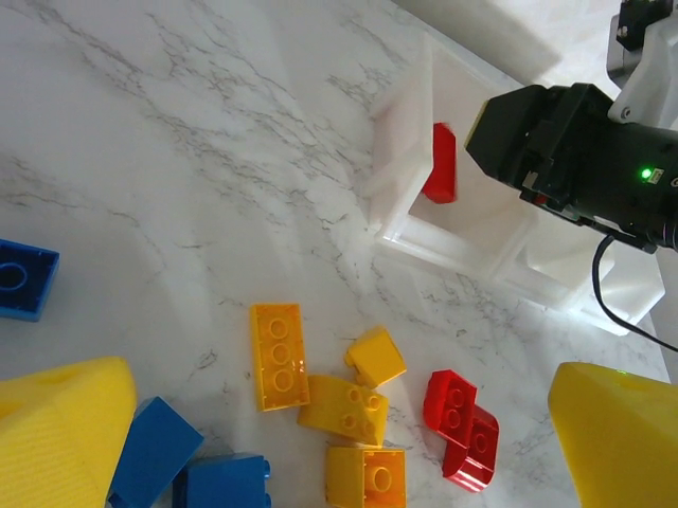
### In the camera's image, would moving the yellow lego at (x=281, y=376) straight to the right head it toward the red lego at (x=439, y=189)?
Yes

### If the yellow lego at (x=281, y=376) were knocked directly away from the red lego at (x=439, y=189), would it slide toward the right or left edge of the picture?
Left

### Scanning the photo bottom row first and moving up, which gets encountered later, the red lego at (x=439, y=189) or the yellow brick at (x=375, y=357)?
The red lego

